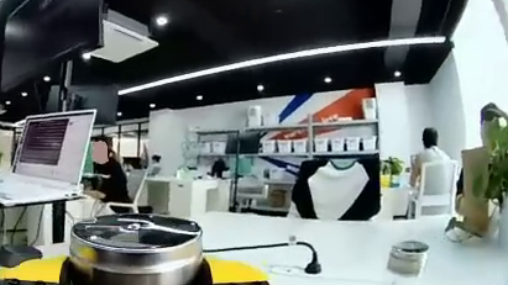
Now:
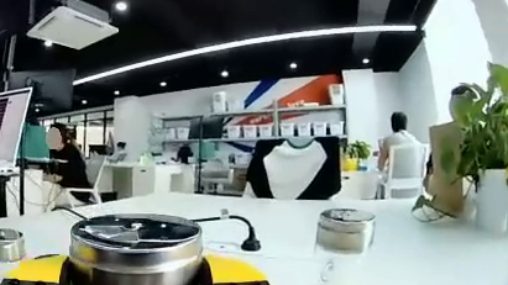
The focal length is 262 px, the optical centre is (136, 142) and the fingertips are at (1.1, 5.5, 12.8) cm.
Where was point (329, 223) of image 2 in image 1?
[397, 253]
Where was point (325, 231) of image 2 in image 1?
[395, 259]
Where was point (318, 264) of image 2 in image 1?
out of view
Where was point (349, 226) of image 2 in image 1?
[412, 256]
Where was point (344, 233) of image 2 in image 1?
[408, 262]
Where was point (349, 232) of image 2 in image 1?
[411, 260]
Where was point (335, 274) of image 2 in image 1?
out of view
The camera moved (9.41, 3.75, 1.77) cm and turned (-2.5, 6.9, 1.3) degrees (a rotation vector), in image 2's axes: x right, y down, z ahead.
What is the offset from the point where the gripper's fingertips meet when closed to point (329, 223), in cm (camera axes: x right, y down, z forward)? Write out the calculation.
In image 1: (397, 253)
Lens distortion: too large to triangulate
Estimated depth ≈ 14.9 cm
Right of the camera ≈ 14.5 cm
Down from the camera ≈ 6.1 cm
Offset = (right, down, depth) − fingertips = (14.5, 6.1, 14.9) − (1.1, 5.5, 12.8) = (13.4, 0.6, 2.1) cm
Between the fingers? no
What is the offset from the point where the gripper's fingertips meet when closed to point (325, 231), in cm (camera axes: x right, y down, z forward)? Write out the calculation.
In image 1: (395, 259)
Lens distortion: too large to triangulate
Estimated depth ≈ 15.0 cm
Right of the camera ≈ 14.3 cm
Down from the camera ≈ 6.7 cm
Offset = (right, down, depth) − fingertips = (14.3, 6.7, 15.0) − (1.1, 5.5, 12.8) = (13.2, 1.2, 2.2) cm
Between the fingers? no
